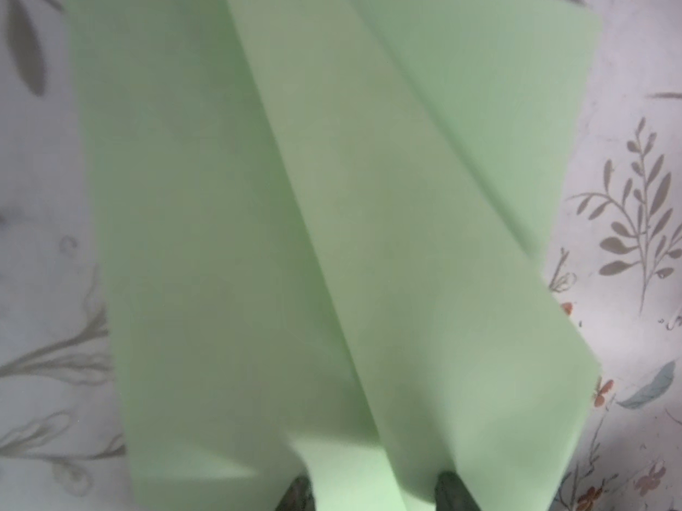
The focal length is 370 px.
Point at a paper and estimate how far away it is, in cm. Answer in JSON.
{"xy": [324, 217], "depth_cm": 7.5}
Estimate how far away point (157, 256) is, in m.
0.068
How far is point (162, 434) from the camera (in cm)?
7.9
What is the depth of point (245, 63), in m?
0.063
